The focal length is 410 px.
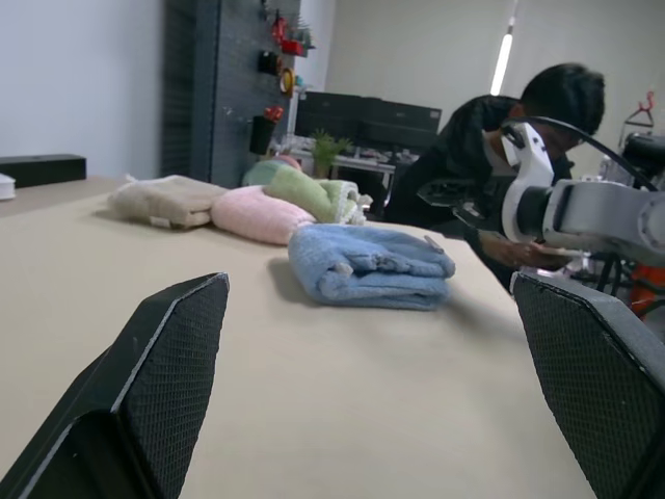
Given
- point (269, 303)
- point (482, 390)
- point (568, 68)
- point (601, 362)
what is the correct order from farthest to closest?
1. point (568, 68)
2. point (269, 303)
3. point (482, 390)
4. point (601, 362)

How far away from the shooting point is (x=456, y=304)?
414mm

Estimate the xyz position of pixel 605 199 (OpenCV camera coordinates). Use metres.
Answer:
(0.217, -0.042, 0.321)

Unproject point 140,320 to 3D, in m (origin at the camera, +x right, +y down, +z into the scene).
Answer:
(-0.033, 0.012, 0.071)

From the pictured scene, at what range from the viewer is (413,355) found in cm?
29.9

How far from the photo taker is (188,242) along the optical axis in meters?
0.472

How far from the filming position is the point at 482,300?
1.422 ft

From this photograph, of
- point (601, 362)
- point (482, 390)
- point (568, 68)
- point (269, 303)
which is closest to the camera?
point (601, 362)

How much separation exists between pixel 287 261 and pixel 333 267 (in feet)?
0.366

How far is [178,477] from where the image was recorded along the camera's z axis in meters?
0.070

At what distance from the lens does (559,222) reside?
343 mm

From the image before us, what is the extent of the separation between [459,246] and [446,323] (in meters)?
0.339

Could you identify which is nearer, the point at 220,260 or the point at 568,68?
the point at 220,260

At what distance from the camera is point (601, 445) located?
2.70 inches

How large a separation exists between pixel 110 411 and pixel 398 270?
342mm

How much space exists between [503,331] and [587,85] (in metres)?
0.723

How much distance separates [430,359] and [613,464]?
23.8 cm

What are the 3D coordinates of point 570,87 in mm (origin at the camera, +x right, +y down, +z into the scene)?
(492, -338, 833)

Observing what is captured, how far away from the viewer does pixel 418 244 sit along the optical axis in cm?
42.4

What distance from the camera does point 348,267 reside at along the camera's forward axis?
361mm

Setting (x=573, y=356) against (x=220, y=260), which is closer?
(x=573, y=356)

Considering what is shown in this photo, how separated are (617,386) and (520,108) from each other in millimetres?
984

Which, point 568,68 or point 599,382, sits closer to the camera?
point 599,382
